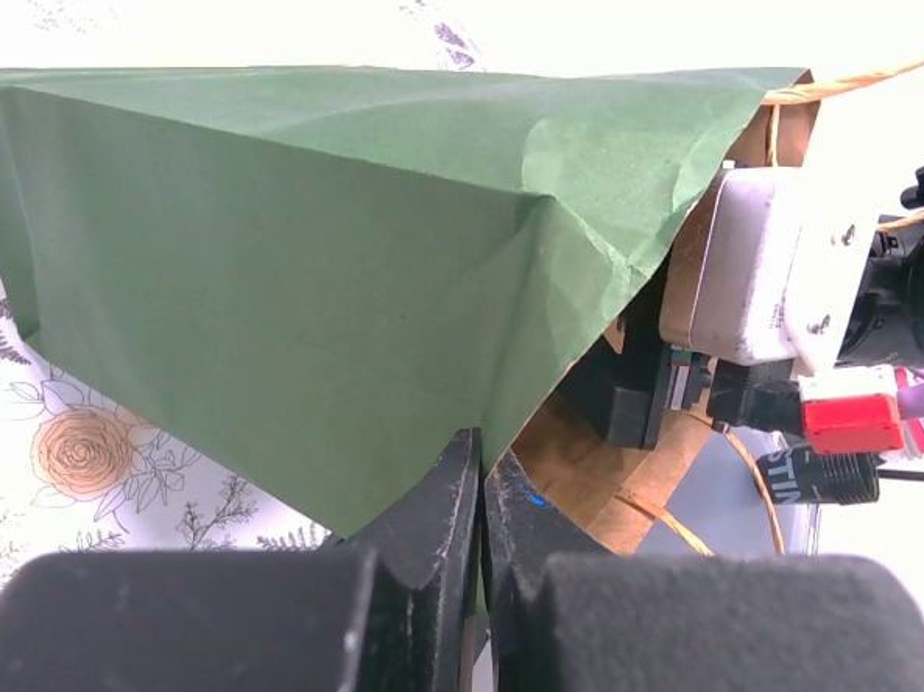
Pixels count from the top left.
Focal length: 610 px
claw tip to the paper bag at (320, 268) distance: 5.7cm
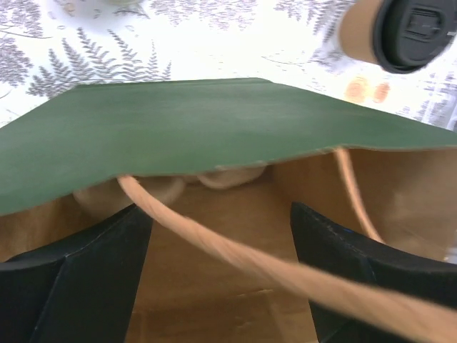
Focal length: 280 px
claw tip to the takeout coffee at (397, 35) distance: 24.3cm
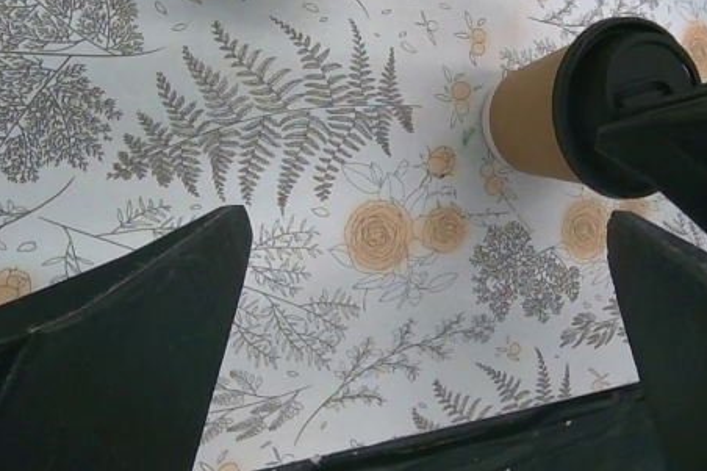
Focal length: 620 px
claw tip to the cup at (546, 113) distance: 16.6cm
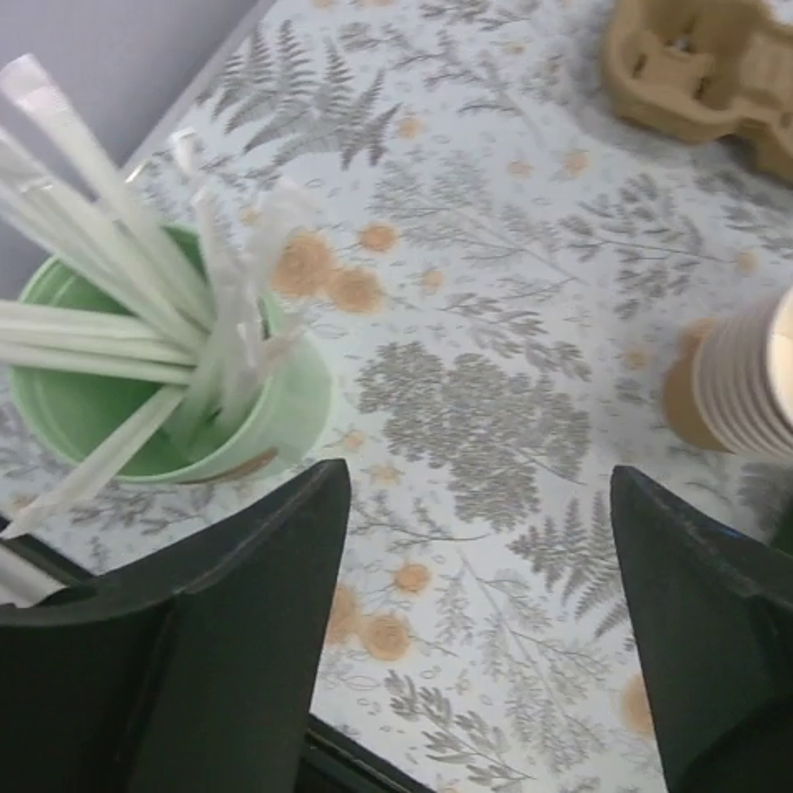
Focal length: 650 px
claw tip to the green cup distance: 21.7cm
